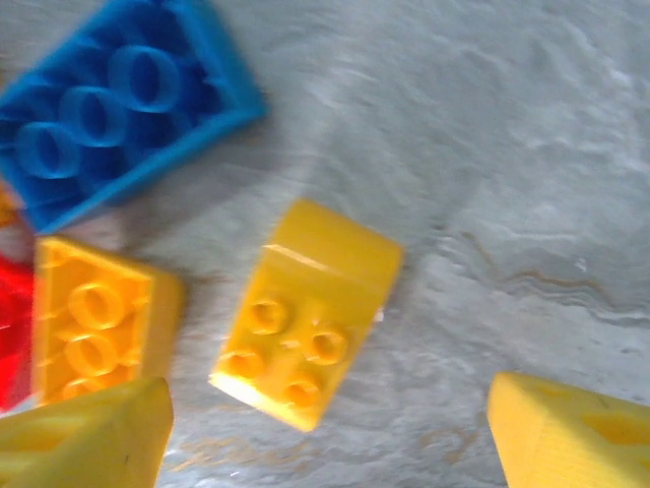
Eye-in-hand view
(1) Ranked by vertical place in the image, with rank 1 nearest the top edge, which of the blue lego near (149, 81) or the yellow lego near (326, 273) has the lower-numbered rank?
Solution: The blue lego.
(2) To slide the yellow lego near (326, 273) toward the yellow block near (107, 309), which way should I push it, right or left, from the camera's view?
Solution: Left.
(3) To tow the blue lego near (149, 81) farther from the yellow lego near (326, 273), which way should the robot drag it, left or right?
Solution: Left.
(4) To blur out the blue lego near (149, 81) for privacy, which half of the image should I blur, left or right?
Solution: Left.
